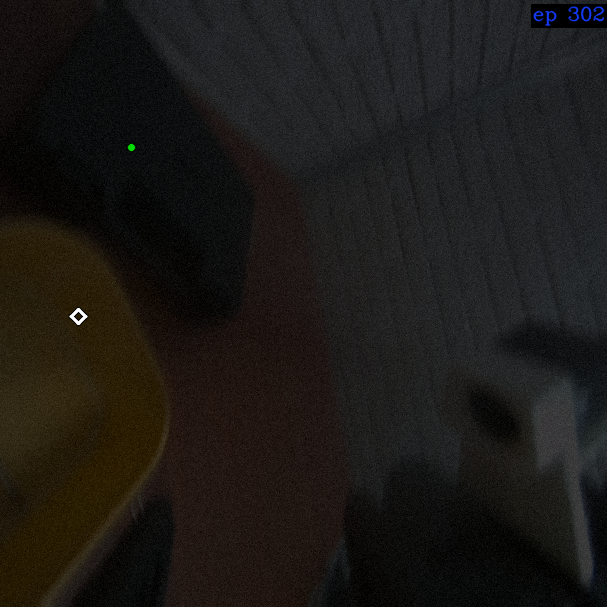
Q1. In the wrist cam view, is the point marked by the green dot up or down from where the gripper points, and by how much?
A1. 7.6 centimeters up

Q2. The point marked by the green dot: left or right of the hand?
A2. left

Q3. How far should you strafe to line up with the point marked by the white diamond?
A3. 13.4 centimeters to the left

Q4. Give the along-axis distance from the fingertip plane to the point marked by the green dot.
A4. roughly 23.2 centimeters

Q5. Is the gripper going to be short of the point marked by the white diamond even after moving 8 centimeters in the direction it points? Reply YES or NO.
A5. YES

